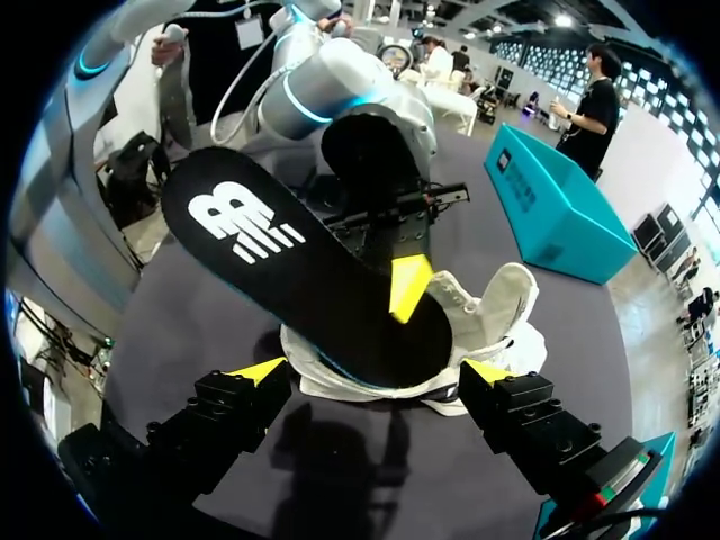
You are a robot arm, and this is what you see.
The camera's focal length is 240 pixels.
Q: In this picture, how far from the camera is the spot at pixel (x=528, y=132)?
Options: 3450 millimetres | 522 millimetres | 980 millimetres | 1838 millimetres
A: 3450 millimetres
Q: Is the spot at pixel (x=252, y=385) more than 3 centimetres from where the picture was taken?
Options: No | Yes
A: Yes
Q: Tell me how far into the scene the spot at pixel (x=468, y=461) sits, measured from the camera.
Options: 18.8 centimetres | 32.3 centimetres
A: 18.8 centimetres
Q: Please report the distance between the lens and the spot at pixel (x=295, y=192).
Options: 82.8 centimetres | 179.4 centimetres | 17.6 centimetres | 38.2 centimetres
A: 38.2 centimetres
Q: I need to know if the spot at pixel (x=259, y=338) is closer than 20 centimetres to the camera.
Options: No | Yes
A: No
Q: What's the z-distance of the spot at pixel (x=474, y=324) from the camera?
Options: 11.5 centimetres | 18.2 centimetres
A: 18.2 centimetres
